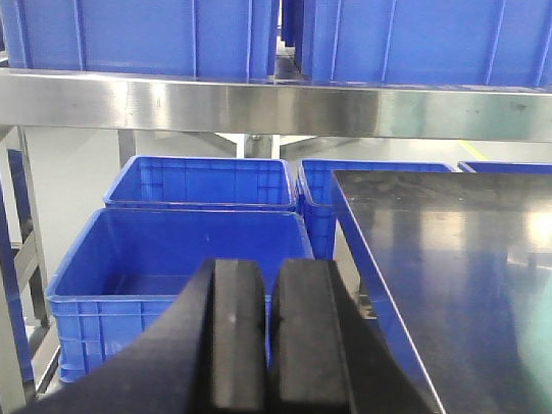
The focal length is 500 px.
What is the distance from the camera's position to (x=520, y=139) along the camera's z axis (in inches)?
24.23

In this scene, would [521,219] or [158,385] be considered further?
[521,219]

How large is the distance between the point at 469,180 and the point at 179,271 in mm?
671

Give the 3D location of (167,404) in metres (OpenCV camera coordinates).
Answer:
(-0.014, 0.025, 0.065)

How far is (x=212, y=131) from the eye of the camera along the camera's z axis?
0.588 m

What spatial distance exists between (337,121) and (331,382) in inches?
20.89

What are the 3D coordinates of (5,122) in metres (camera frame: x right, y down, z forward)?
(-0.308, -0.096, 0.561)

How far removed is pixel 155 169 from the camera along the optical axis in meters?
1.338

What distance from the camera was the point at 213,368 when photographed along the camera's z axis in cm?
8.7

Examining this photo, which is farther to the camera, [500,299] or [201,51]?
[201,51]

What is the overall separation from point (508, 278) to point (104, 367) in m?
0.407

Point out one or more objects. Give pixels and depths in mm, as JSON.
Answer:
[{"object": "steel rail carrying deep-blue crates", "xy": [141, 16], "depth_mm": 577}]

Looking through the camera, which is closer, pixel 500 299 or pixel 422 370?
pixel 422 370

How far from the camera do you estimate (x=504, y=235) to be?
19.28 inches

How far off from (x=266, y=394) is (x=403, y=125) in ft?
1.804

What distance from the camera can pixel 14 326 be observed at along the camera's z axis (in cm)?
67.8

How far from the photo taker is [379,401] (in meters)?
0.074

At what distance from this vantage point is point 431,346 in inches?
13.35
